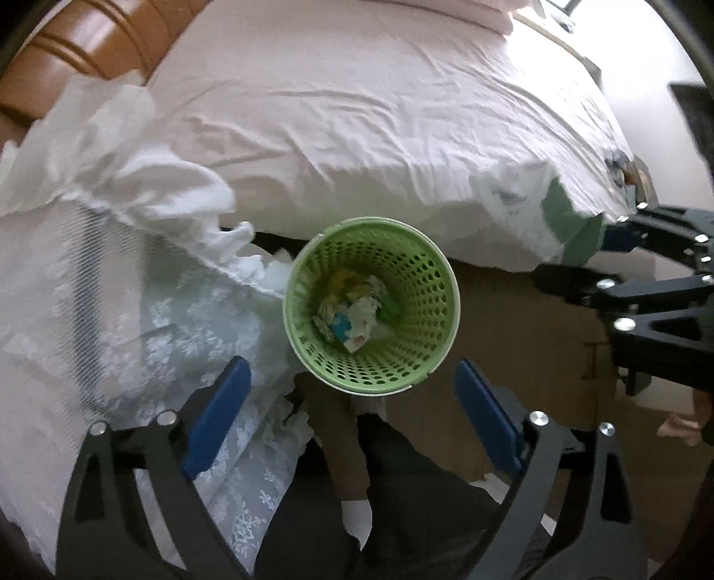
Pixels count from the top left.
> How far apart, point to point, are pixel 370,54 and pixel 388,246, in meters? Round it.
0.51 meters
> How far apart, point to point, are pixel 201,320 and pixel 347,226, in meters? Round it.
0.24 meters
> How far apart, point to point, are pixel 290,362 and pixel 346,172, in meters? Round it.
0.36 meters
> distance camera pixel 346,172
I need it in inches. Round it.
Looks like 17 inches.
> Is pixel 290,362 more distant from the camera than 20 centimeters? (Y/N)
Y.
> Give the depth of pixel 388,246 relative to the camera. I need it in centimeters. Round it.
Its depth is about 48 centimeters.
